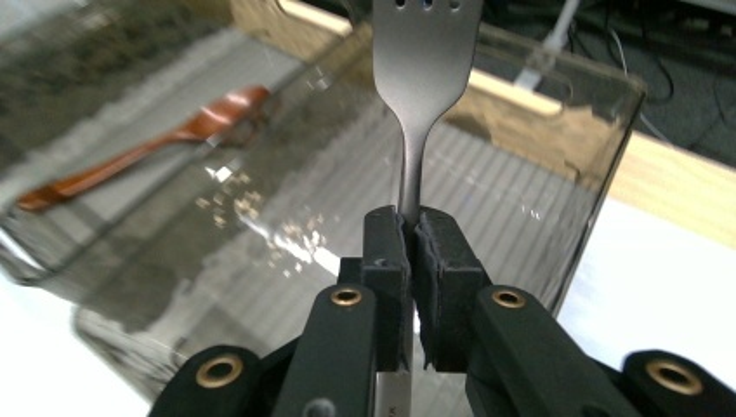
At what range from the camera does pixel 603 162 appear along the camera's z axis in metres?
0.202

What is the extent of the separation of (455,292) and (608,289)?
195mm

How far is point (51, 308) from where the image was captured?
8.76 inches

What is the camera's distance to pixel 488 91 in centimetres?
26.7

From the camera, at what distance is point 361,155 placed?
10.81 inches

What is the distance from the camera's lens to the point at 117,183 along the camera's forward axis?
0.268 metres

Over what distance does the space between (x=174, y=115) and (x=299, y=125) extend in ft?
0.455

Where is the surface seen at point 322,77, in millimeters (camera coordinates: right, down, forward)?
(-28, -80, 230)

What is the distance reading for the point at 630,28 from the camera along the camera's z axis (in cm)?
142.3

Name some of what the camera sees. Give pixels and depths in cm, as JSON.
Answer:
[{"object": "metal fork", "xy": [422, 79], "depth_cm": 7.9}]

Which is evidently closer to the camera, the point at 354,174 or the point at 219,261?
the point at 219,261

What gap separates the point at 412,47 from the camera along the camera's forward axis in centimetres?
7.8

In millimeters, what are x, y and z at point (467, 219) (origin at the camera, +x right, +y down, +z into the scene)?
(65, 7, 243)

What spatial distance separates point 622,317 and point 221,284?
0.763ft

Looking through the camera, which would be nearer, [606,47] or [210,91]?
[210,91]

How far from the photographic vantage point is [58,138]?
28.8 cm

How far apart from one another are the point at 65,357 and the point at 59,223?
0.308 ft

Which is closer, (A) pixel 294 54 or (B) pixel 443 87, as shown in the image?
(B) pixel 443 87
